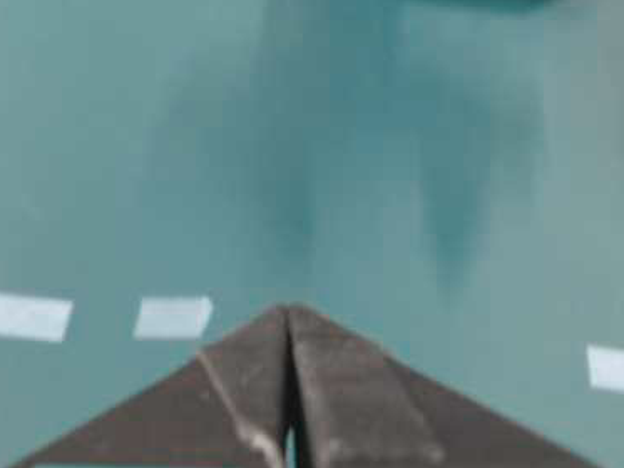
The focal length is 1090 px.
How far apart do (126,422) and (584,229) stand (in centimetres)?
37.0

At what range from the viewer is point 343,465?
103mm

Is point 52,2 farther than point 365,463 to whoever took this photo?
Yes

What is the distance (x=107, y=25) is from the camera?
52.0 centimetres

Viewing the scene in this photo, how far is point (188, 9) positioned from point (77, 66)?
66 mm

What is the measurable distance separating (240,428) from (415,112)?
39.8cm

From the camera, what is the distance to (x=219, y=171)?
0.458 m

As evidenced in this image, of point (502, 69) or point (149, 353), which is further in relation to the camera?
point (502, 69)

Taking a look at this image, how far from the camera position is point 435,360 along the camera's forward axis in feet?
1.306

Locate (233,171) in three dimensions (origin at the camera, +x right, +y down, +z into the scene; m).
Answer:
(-0.033, -0.026, 0.458)

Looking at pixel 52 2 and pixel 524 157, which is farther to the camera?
pixel 52 2

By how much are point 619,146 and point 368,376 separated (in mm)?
393

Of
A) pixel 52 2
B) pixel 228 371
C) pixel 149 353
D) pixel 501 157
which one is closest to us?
pixel 228 371

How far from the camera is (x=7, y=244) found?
1.385 ft

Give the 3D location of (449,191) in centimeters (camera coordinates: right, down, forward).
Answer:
(5.7, -1.8, 45.9)

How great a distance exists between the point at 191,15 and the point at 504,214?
0.185m

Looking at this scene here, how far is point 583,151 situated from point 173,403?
0.398 metres

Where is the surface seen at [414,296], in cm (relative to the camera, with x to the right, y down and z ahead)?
(3.9, 2.4, 41.8)

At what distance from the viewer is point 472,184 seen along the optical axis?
18.21 inches

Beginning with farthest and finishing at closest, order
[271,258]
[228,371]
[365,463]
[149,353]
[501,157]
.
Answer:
[501,157] > [271,258] > [149,353] > [228,371] > [365,463]

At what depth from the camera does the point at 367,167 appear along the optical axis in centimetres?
46.5

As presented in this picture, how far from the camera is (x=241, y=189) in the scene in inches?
17.76

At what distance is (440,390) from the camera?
11.5 cm
